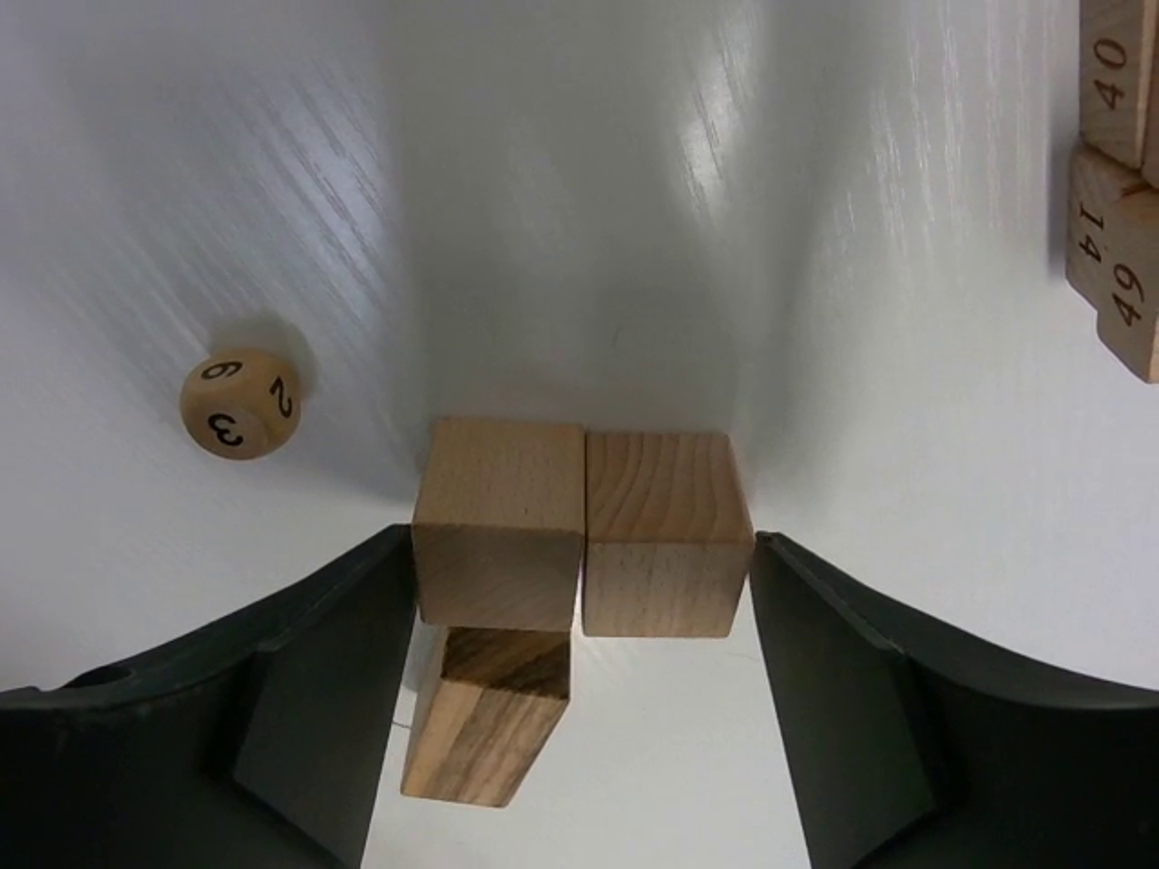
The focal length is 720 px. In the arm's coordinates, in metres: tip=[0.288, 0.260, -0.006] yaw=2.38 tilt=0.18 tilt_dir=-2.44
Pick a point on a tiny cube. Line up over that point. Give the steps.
Tiny cube: pixel (670, 529)
Going straight down, the gripper lands at: (579, 546)
Error right in the picture ≈ 0.017 m
Error up in the picture ≈ 0.019 m
Picture right, in the arm's axes = (cos(yaw), sin(yaw)) = (cos(2.38), sin(2.38)) = (-0.724, 0.690)
Picture up, in the arm's axes = (-sin(yaw), cos(yaw)) = (-0.690, -0.724)
Move = error right × picture right + error up × picture up = 0.017 × (-0.724, 0.690) + 0.019 × (-0.690, -0.724) = (-0.025, -0.002) m
Goal = tip + move = (0.288, 0.260) + (-0.025, -0.002) = (0.263, 0.258) m
Distance to move = √((-0.025)² + (-0.002)²) = 0.025 m
Lined up to begin with (within 0.02 m)? 0.025 ≥ 0.02, so no
